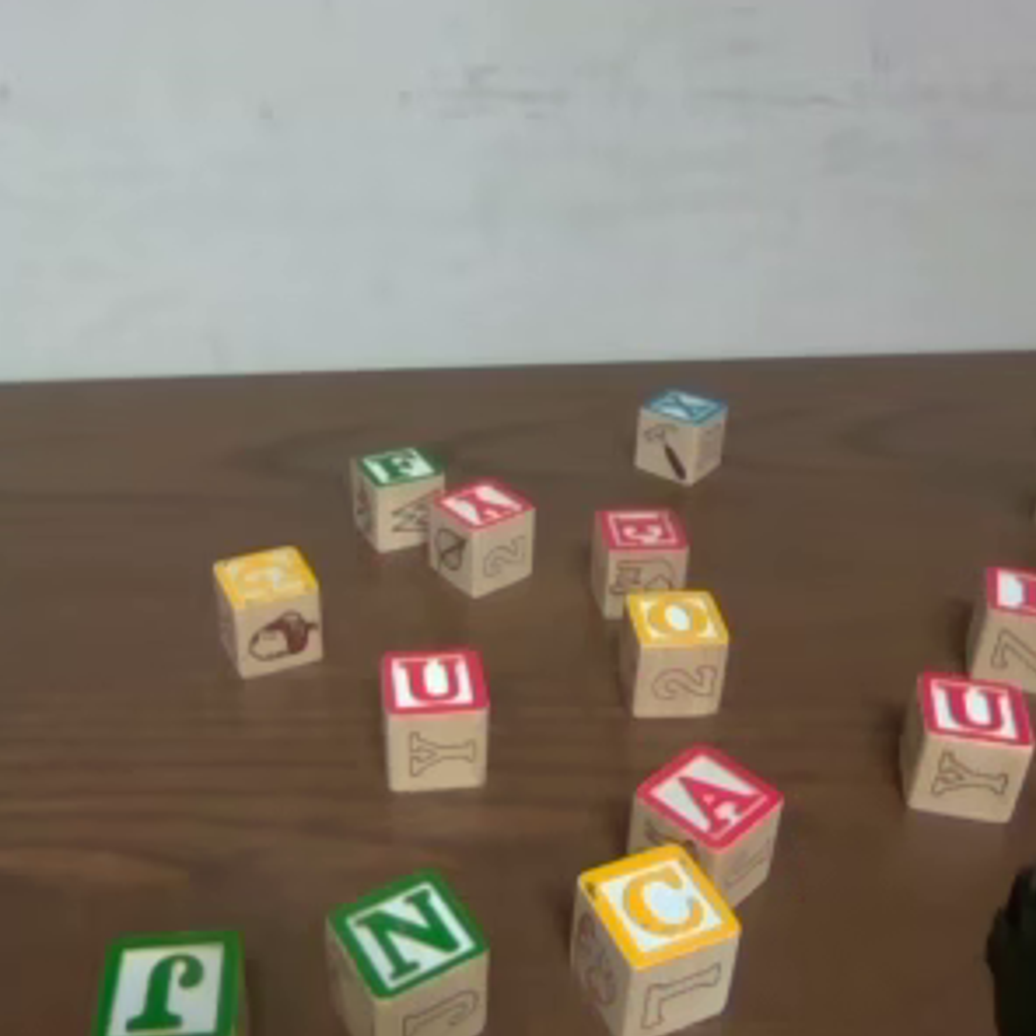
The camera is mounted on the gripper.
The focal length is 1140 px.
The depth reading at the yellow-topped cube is 365 millimeters.
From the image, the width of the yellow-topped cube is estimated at 32 millimeters.
